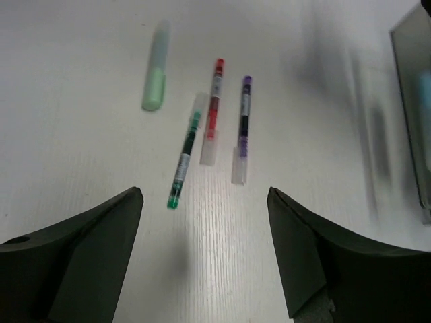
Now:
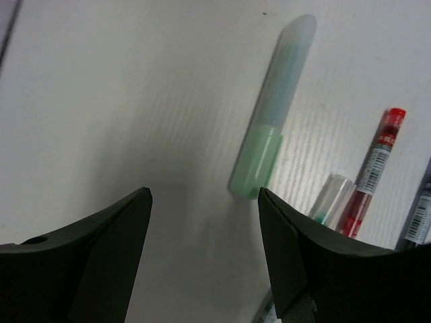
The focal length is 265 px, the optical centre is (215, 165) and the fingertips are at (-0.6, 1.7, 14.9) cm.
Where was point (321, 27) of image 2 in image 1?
[173, 26]
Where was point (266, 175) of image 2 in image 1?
[160, 95]
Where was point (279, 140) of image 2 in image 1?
[164, 77]
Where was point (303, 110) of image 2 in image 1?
[173, 60]
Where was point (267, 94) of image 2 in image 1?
[153, 56]
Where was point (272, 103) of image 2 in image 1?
[156, 59]
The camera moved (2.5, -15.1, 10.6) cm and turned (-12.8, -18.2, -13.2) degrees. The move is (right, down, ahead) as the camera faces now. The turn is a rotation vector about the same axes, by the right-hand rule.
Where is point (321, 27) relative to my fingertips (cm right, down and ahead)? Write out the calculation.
Match in image 1: (173, 26)
Lens distortion: small
Without the rotation = (173, 26) rotated by (12.8, 18.2, 13.2) degrees = (305, -62)
Disparity in y = -62 − 27 = -89 px
Pixels from centre = -62 − 165 = -227 px
Depth = (focal length × move down − pixels from centre × move ahead) ÷ disparity = (265 × (-15.1) − (-227) × 10.6) ÷ (-89) = (-4001.5 − (-2406.2)) ÷ (-89) = -1595.3 ÷ (-89) = 17.9 cm
Right of the camera ≈ 7.3 cm
Down from the camera ≈ -9.4 cm
From the fingertips = (right, down, depth) − fingertips = (7.3, -9.4, 17.9) − (-0.6, 1.7, 14.9) = (7.9, -11.1, 3.0) cm
Is that point where the fingertips would close? no
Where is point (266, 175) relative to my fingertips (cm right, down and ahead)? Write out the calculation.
Match in image 1: (160, 95)
Lens distortion: small
Without the rotation = (160, 95) rotated by (12.8, 18.2, 13.2) degrees = (270, 25)
Disparity in y = 25 − 175 = -150 px
Pixels from centre = 25 − 165 = -140 px
Depth = (focal length × move down − pixels from centre × move ahead) ÷ disparity = (265 × (-15.1) − (-140) × 10.6) ÷ (-150) = (-4001.5 − (-1484)) ÷ (-150) = -2517.5 ÷ (-150) = 16.8 cm
Right of the camera = (x − centre x) × depth ÷ focal length = (266 − 215) × 16.8 ÷ 265 = 3.2 cm
Down from the camera = (y − centre y) × depth ÷ focal length = (175 − 165) × 16.8 ÷ 265 = 0.6 cm
From the fingertips = (right, down, depth) − fingertips = (3.2, 0.6, 16.8) − (-0.6, 1.7, 14.9) = (3.8, -1.1, 1.9) cm
Is that point where the fingertips would close? no
